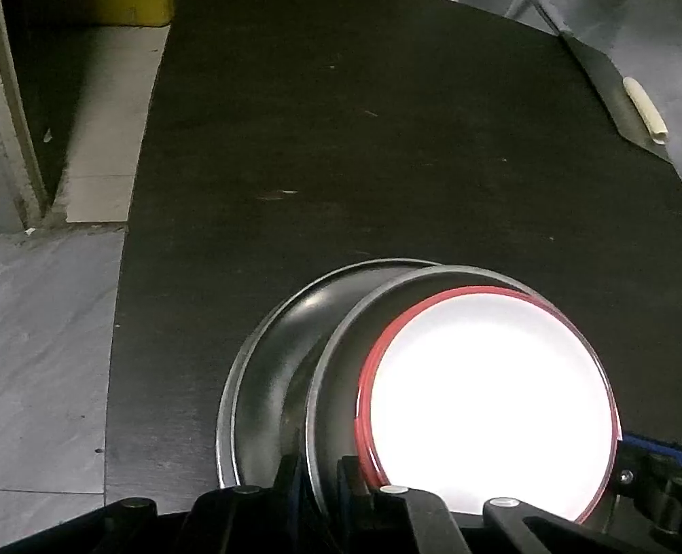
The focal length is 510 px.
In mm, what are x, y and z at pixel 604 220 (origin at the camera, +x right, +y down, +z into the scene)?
(202, -48, 354)

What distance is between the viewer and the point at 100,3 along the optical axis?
1.374 meters

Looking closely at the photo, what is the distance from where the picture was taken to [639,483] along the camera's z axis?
0.149 metres

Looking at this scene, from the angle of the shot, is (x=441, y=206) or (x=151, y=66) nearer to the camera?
(x=441, y=206)

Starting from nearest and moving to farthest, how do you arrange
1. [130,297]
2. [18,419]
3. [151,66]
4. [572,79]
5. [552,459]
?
1. [552,459]
2. [130,297]
3. [572,79]
4. [18,419]
5. [151,66]

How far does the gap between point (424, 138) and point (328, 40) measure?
0.122 metres

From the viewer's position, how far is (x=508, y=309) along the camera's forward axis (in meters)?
0.175

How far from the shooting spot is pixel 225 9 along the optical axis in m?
0.374

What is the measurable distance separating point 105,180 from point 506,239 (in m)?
1.121

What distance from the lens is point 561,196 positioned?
0.352 metres

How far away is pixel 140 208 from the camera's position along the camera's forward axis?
255mm

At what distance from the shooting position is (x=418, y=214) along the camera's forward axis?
0.301 m

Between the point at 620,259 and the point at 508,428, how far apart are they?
0.244 metres

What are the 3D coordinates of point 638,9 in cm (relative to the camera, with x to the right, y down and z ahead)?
(35.5, -33.5, 47.4)

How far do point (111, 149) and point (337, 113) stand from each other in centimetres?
109.4

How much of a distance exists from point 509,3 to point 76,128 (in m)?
1.117

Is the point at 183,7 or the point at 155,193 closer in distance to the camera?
the point at 155,193

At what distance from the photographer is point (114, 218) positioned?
111.9 centimetres

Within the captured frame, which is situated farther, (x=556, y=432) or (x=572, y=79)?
(x=572, y=79)

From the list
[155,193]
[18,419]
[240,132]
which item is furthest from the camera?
[18,419]

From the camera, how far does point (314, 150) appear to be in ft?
1.010

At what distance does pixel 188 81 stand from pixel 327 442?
0.876 ft

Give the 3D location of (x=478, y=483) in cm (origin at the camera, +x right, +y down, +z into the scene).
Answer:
(4.4, 6.4, 14.6)
